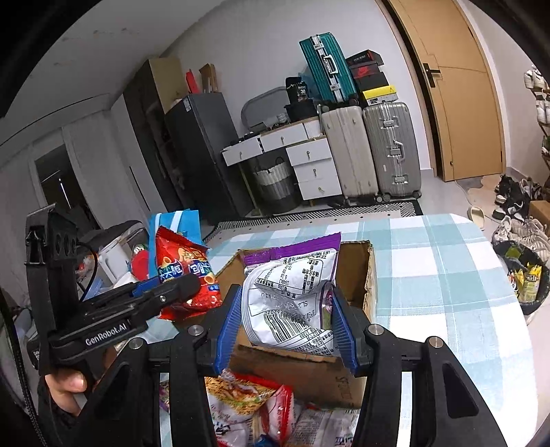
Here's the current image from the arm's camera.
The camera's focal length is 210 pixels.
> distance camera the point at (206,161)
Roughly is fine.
2.1 m
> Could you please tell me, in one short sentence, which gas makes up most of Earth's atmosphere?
Nitrogen makes up most of Earth's atmosphere.
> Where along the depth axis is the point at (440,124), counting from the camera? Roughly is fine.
1.3 m
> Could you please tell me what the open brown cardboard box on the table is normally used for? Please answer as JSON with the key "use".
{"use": "storing or carrying items"}
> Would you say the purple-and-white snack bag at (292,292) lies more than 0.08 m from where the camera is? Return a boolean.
true
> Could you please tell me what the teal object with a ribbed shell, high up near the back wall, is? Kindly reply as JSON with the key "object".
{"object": "suitcase"}
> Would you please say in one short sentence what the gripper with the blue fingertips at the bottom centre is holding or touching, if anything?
It is holding a shiny purple and white packet with printed text on it.
